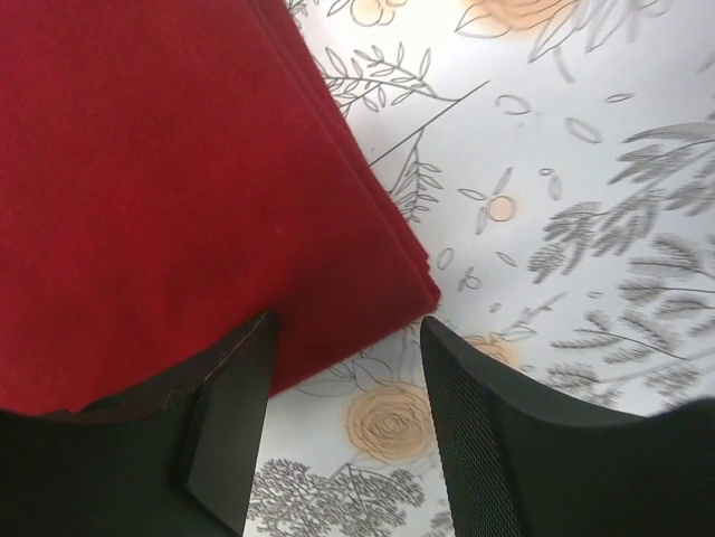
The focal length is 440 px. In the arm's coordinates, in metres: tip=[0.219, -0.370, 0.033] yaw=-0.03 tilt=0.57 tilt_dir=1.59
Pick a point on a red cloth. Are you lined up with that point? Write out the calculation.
Red cloth: at (190, 190)
Where the gripper would land: (345, 320)
Gap right in the picture ≈ -0.046 m
Gap up in the picture ≈ 0.046 m
Picture right, in the arm's axes = (cos(yaw), sin(yaw)) = (cos(-0.03), sin(-0.03)) = (1.000, -0.030)
Picture up, in the arm's axes = (-sin(yaw), cos(yaw)) = (0.030, 1.000)
Move = gap right × picture right + gap up × picture up = -0.046 × (1.000, -0.030) + 0.046 × (0.030, 1.000) = (-0.045, 0.047) m
Target = tip + move = (0.219, -0.370) + (-0.045, 0.047) = (0.174, -0.323) m
Length of the move = √((-0.045)² + 0.047²) = 0.065 m
Lined up (within 0.02 m)? 0.065 ≥ 0.02, so no
